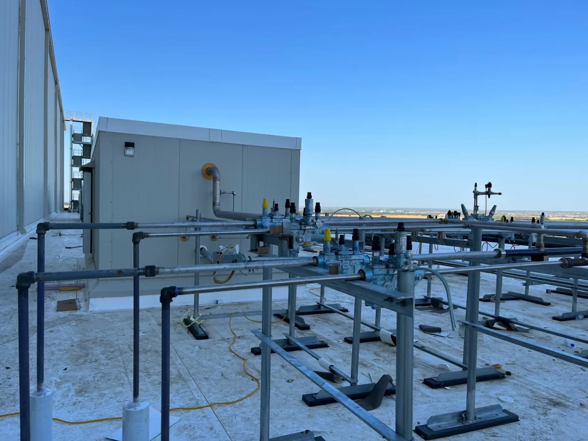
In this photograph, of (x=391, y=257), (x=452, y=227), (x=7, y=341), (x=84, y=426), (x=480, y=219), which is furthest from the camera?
(x=480, y=219)

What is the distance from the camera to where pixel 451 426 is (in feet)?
9.85

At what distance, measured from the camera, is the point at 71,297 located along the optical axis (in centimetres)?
646

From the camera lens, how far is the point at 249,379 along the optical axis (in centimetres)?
373

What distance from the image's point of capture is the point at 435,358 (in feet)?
14.4

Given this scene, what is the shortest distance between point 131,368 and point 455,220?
3.17 m

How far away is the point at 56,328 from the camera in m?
4.94

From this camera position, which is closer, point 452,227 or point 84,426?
point 84,426

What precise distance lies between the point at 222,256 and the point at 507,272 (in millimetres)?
5604

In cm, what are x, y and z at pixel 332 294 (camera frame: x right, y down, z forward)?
(65, 126, 740)

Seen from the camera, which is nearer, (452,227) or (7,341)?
(452,227)

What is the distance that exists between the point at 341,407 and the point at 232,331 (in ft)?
6.75

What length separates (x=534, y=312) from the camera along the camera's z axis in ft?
20.7

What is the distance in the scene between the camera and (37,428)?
247 cm

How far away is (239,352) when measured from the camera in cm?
438

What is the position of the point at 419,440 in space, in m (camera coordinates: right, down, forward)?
(0.84, 1.47, 2.91)

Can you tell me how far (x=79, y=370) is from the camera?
379cm

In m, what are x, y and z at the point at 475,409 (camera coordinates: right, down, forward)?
(1.32, 1.38, 3.17)

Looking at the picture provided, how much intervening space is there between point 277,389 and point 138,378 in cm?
133

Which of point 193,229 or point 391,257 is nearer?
point 391,257

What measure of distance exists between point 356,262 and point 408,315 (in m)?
0.71

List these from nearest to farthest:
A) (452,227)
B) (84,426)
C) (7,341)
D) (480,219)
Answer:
1. (84,426)
2. (452,227)
3. (7,341)
4. (480,219)

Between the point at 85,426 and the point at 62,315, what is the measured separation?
298 cm
